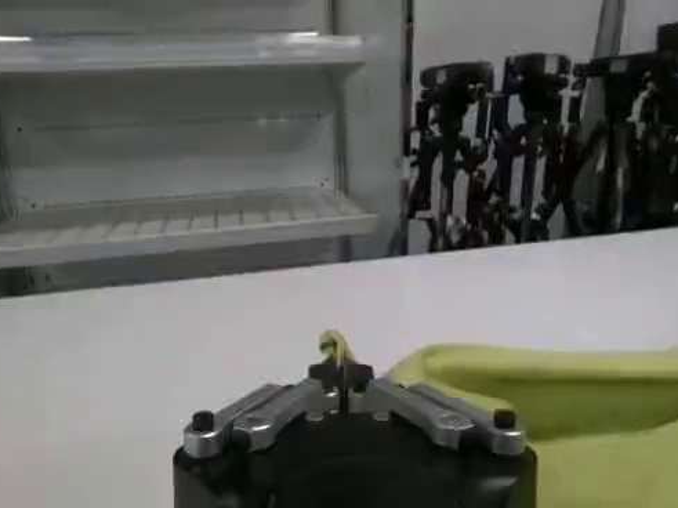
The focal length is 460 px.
Seen from the camera, the spot at pixel (33, 113) lies at a depth of 43.5 inches.
The estimated depth of the spot at pixel (325, 178) from the camera is 53.1 inches.
The spot at pixel (434, 338) has a depth from the camera of 15.3 inches.
The range from the camera to the spot at pixel (541, 239) is 52.8 inches.
Measured from the camera, the spot at pixel (210, 314) is 17.1 inches away.
The z-distance from the camera to the spot at pixel (376, 137) is 39.8 inches.
The range from the camera to the spot at pixel (588, 185) is 57.9 inches.
